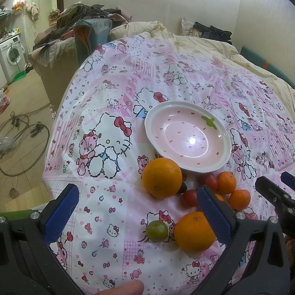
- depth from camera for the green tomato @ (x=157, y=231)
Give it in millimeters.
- Approximately 159 mm.
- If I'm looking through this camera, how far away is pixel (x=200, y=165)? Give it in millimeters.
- Approximately 252 mm.
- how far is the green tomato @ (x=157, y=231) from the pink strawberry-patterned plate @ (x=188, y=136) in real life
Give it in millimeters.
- Approximately 216 mm.
